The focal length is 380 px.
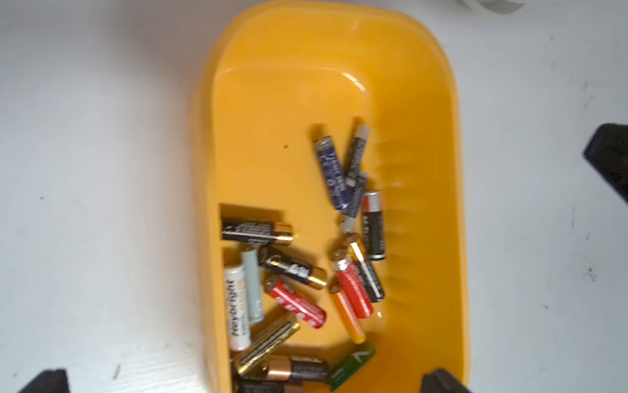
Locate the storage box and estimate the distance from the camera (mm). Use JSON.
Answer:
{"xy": [330, 14], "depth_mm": 197}

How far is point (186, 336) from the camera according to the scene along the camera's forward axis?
225mm

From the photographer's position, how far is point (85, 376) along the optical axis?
19.5 cm

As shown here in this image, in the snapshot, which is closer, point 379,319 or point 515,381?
point 379,319

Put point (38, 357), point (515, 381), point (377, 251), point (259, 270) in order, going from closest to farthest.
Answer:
point (38, 357) → point (259, 270) → point (377, 251) → point (515, 381)

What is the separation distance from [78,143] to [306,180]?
0.145 meters

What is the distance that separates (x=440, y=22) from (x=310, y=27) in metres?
0.162

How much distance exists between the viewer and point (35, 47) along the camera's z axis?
17.1 cm

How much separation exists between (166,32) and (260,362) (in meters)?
0.199

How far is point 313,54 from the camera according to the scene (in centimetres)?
25.2

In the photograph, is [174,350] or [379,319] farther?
[379,319]

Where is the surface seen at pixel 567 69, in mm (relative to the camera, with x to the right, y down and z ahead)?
(249, -122, 427)

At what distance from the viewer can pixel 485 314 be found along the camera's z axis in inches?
14.76

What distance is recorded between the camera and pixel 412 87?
26.3 centimetres

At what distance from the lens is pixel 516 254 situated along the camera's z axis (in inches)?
15.54

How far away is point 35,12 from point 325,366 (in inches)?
10.40

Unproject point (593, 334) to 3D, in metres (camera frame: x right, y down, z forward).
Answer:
(0.289, 0.135, 0.474)

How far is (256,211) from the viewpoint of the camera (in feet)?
0.800
